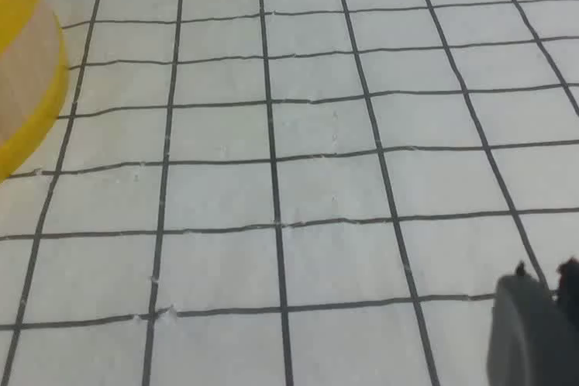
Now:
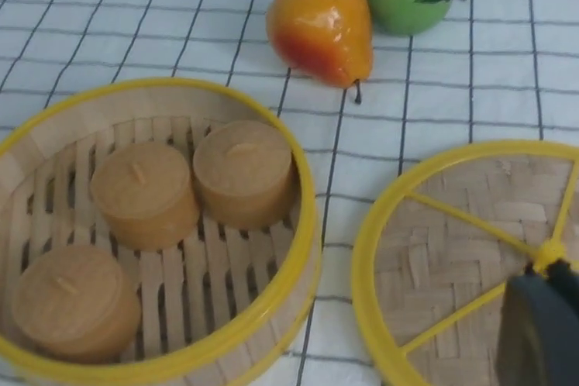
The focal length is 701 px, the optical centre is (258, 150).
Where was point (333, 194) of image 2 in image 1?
[99, 20]
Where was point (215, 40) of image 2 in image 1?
out of view
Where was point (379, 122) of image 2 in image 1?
out of view
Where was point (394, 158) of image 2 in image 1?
out of view
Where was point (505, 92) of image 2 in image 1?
out of view
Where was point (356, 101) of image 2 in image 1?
out of view
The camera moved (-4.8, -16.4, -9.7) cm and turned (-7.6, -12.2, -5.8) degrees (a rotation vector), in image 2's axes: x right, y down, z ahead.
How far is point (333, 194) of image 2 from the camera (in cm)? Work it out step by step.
Match in image 1: (99, 20)
Lens distortion: small
Without the rotation = (99, 20) rotated by (7.6, 12.2, 5.8) degrees = (267, -83)
Parallax in y = -83 - 194 = -277 px
Pixels from centre = -83 - 150 = -233 px
Depth = (focal length × move down - pixels from centre × move ahead) / parallax = (701 × (-16.4) - (-233) × (-9.7)) / (-277) = (-11496.4 - 2260.1) / (-277) = -13756.5 / (-277) = 49.7 cm
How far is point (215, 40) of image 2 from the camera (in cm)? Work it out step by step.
Match in image 1: out of view, so can't triangulate
Estimated depth ≈ 62.4 cm
